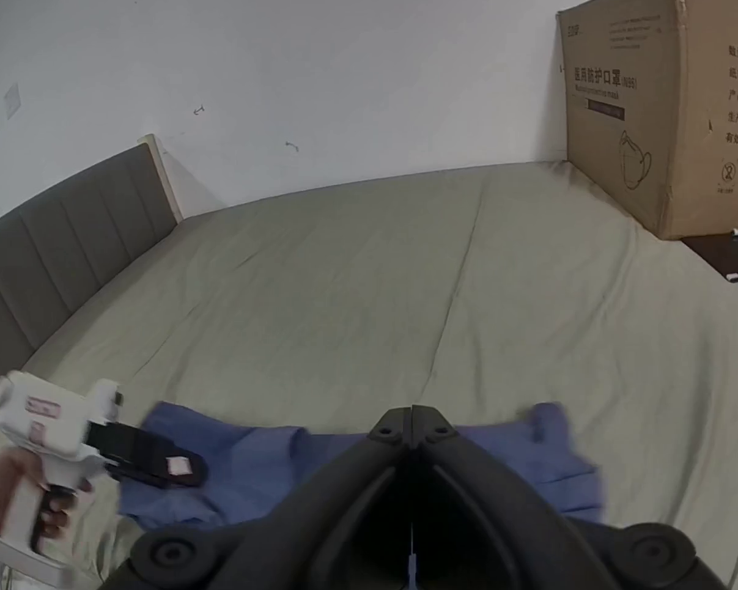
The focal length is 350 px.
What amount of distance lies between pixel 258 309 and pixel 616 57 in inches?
35.64

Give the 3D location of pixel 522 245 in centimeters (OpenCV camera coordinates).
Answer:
(27.5, -8.7, 57.6)

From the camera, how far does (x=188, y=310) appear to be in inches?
25.14

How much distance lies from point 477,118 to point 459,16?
334 mm

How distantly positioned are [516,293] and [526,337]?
0.092 m

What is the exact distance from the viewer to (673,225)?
0.473 meters

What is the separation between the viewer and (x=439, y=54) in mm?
867

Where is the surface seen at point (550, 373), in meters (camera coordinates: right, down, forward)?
(0.199, 0.091, 0.345)

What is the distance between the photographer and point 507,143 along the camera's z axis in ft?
3.257

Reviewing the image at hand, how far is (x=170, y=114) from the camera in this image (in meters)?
1.083

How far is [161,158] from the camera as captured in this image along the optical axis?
1189 mm

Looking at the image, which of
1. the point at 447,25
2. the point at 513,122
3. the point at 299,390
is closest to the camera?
the point at 299,390

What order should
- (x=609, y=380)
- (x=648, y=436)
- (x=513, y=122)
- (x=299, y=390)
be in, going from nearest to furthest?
(x=648, y=436) < (x=609, y=380) < (x=299, y=390) < (x=513, y=122)

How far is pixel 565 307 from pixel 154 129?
149.1 centimetres

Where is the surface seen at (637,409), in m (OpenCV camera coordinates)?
(0.271, 0.126, 0.273)

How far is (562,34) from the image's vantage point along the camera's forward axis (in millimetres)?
737

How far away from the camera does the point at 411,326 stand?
467 millimetres

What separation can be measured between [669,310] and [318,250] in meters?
0.653

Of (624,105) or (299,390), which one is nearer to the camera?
(299,390)

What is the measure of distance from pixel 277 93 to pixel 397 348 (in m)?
0.990

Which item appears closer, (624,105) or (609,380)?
(609,380)

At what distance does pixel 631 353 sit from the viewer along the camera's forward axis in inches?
12.97

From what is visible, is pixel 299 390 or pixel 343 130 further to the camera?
pixel 343 130
